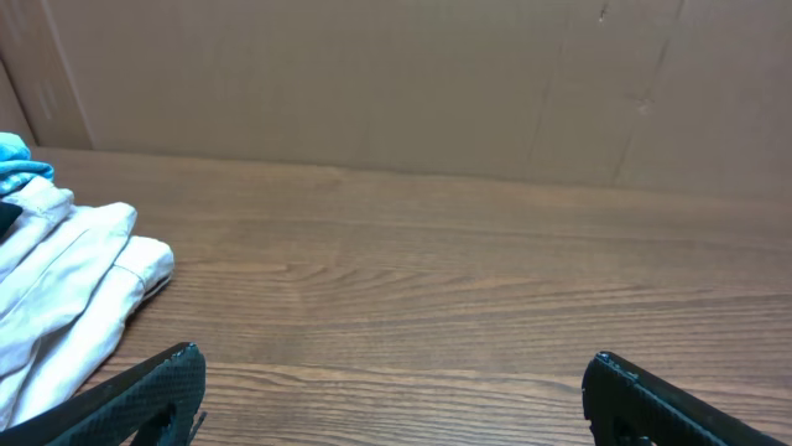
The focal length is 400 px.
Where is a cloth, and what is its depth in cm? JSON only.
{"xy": [76, 348], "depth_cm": 26.5}
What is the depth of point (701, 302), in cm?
39.9
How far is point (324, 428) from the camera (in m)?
0.255
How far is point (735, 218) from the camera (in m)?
0.574
